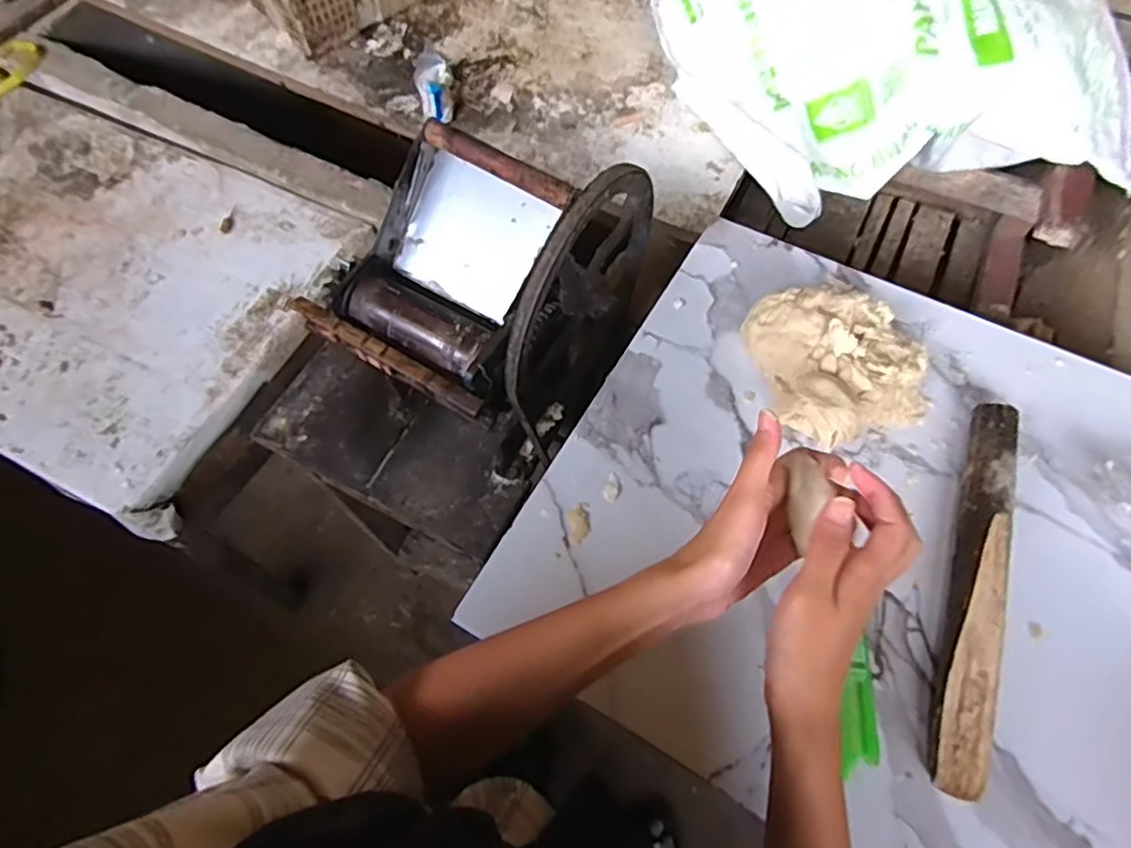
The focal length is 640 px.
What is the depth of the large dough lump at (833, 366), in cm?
56.8
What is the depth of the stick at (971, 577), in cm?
49.0
